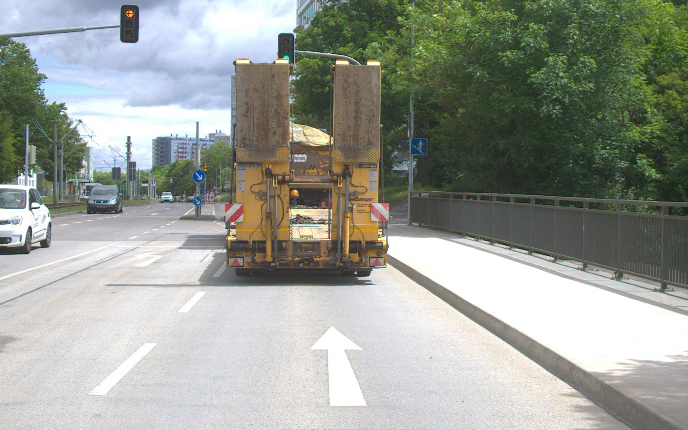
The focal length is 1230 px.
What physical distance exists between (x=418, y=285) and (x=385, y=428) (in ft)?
38.7

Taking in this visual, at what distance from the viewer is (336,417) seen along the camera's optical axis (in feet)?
27.2

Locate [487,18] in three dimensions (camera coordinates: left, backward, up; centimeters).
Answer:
(-420, -3537, 549)

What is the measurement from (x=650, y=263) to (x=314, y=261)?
5.01 metres

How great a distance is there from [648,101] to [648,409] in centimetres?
3356

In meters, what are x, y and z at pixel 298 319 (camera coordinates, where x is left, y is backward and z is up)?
(0.51, -14.37, -1.27)

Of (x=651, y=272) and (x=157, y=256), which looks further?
(x=157, y=256)

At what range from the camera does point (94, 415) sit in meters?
8.35

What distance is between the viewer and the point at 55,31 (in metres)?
34.0

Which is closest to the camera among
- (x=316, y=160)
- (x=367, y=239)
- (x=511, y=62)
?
(x=367, y=239)

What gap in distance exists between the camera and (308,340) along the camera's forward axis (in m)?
12.4

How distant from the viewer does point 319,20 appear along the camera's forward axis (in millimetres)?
55162

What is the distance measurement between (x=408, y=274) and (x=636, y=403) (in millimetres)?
13759

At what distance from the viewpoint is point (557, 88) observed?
33446 millimetres

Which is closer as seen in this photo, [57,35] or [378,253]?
[378,253]

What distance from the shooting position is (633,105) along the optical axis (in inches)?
1459

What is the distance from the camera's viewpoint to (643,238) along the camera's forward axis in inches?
707

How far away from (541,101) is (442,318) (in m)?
20.7

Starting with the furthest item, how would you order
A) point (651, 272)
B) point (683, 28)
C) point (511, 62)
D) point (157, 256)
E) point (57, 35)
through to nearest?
point (683, 28) > point (511, 62) > point (57, 35) > point (157, 256) > point (651, 272)

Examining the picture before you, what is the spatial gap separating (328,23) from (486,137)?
18.3 metres

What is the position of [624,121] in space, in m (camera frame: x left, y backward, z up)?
(-8.89, -38.64, 2.78)

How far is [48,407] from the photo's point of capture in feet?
28.2

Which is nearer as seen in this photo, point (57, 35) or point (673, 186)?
point (57, 35)
